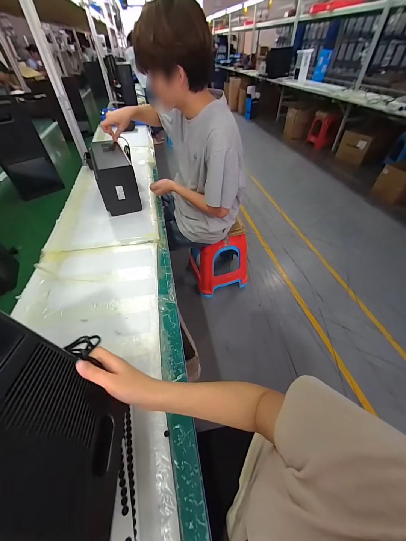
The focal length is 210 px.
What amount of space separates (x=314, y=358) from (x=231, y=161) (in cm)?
109.1

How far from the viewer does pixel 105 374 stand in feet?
1.015

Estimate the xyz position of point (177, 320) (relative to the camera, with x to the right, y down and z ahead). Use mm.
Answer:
(-68, 135, 574)

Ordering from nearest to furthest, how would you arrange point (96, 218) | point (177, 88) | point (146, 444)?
1. point (146, 444)
2. point (177, 88)
3. point (96, 218)

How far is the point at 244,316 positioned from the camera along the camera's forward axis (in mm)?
1433

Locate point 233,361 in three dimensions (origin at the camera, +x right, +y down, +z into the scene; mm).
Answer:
(171, 512, 1203)

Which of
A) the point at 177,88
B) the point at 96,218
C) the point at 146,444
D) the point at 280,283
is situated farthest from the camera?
the point at 280,283

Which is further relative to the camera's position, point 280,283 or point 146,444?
point 280,283

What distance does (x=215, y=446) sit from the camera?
0.487 meters

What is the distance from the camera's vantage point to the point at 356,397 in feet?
3.500

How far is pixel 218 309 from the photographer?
153.0cm

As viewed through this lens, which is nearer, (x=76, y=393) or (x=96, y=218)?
(x=76, y=393)

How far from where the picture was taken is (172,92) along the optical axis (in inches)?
28.00

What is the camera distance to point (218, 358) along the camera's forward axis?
1213 millimetres

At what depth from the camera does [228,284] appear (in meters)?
1.507

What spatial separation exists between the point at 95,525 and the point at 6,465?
0.113 metres

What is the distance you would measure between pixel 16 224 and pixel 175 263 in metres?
0.974

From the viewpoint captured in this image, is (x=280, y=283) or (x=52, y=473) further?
(x=280, y=283)

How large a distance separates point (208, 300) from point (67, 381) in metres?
1.273

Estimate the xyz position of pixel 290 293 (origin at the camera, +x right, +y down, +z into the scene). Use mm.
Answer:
(609, 158, 1487)

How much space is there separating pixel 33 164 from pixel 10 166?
0.092 m

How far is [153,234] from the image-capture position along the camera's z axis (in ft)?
2.710

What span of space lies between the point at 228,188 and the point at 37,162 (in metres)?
0.935
